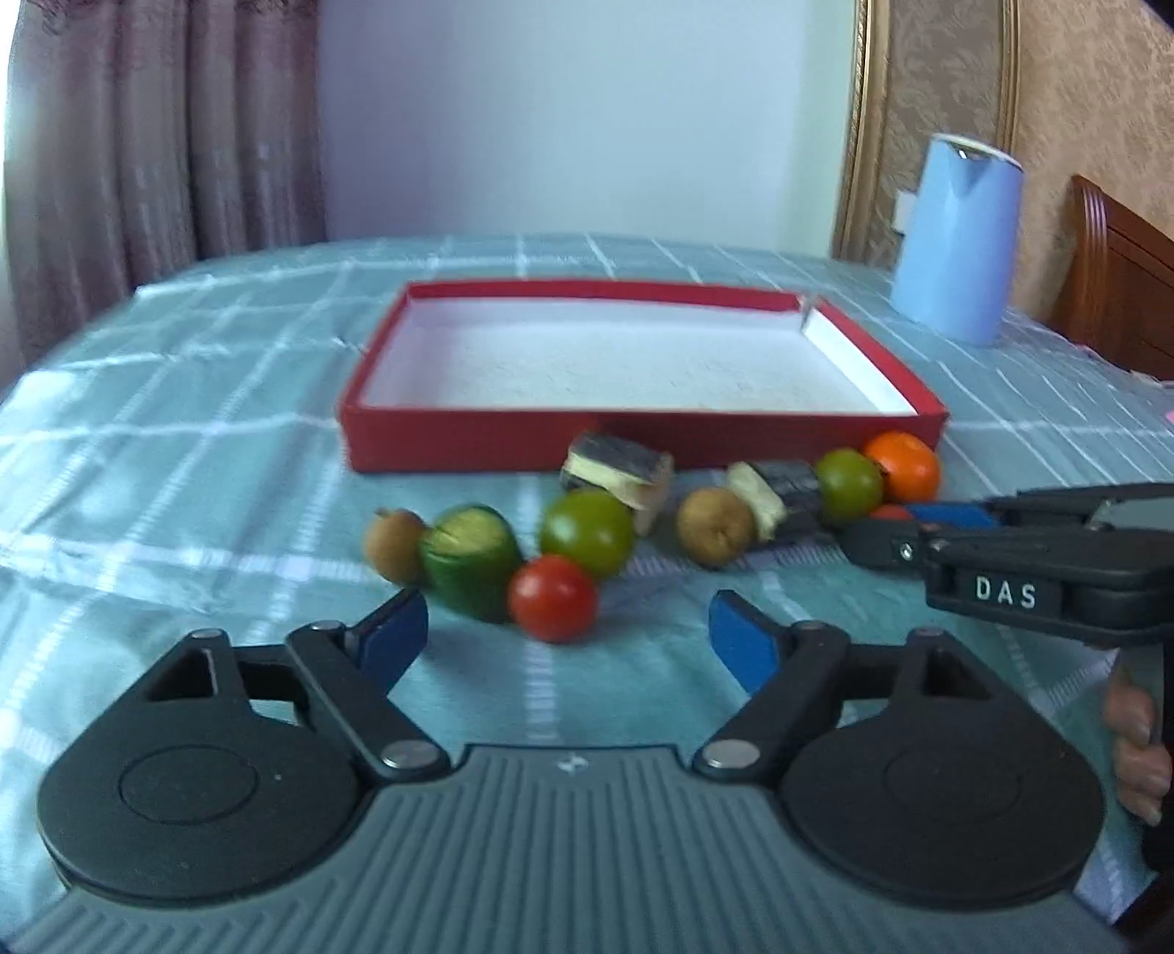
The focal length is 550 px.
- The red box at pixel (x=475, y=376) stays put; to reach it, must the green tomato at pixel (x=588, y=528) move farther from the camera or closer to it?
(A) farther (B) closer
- (A)
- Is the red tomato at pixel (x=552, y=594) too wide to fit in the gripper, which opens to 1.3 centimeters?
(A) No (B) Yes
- (B)
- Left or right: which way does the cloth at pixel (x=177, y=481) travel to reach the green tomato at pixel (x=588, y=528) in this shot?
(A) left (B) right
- (B)
